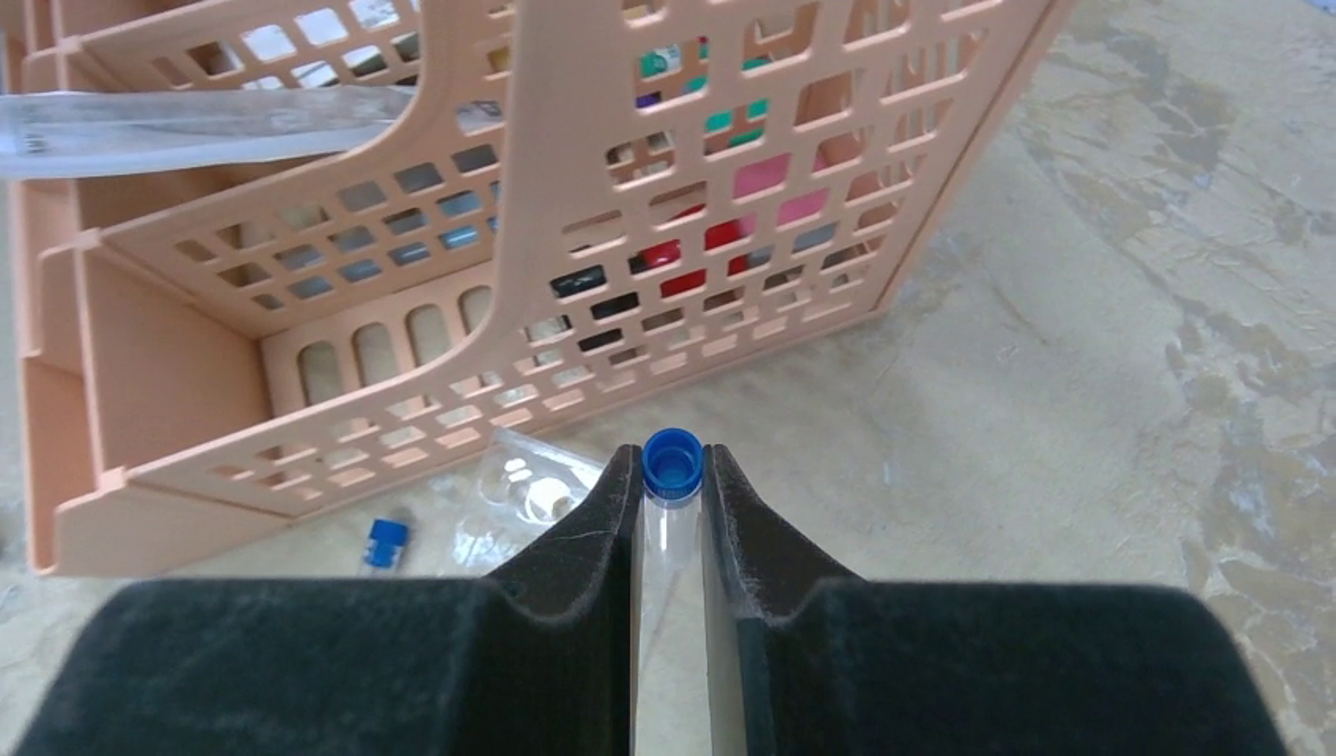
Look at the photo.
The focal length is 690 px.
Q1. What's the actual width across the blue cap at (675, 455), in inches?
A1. 0.5 in

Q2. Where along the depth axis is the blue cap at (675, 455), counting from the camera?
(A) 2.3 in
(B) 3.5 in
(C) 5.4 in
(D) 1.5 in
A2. C

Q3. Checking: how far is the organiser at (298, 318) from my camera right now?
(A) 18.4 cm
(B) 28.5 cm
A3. B

